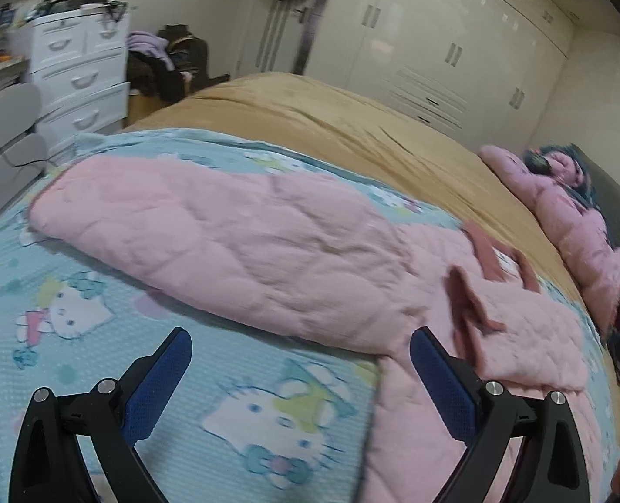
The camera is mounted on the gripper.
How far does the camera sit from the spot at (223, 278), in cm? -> Maybe 21.2 cm.
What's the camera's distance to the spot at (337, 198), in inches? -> Roughly 11.0 in.
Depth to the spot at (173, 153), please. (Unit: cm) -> The camera is 36.8 cm from the spot at (173, 153).
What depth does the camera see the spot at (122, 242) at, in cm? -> Somewhere near 19.8 cm.
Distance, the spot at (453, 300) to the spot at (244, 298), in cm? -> The distance is about 25.1 cm.
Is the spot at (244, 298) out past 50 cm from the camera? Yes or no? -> no
